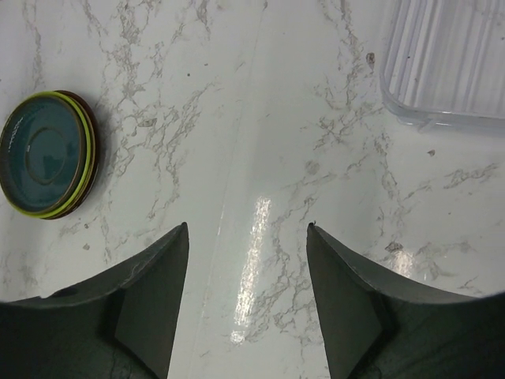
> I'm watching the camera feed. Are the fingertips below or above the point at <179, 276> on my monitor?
The fingertips appear above the point at <179, 276> in the frame.
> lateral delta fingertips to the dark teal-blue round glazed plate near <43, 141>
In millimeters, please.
For the dark teal-blue round glazed plate near <43, 141>: 249 mm to the left.
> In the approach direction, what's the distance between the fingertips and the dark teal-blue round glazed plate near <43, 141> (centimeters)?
Estimated 20.6 cm.
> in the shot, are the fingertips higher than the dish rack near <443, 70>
No.
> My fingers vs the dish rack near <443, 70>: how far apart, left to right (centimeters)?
15.9 cm to the right, roughly.
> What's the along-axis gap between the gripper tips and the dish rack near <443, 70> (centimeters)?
15.2 cm forward.
